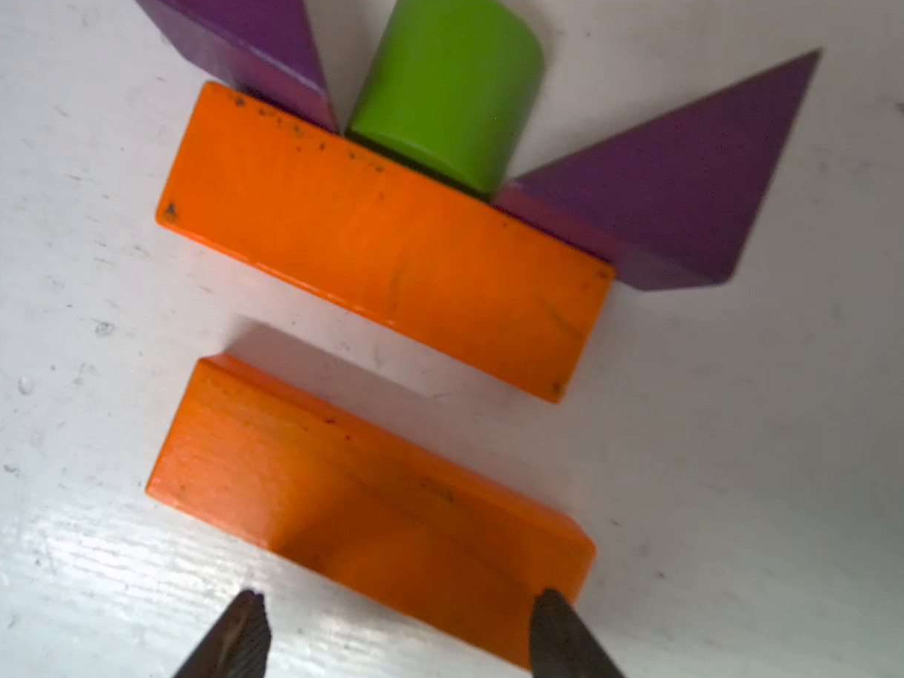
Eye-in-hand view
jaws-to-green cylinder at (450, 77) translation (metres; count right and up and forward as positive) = [0.009, 0.087, 0.044]
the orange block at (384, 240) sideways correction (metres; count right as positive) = -0.003
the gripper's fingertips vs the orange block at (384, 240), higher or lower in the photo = lower
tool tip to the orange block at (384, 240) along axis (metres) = 0.033
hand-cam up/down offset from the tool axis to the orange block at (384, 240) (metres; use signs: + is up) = 0.060
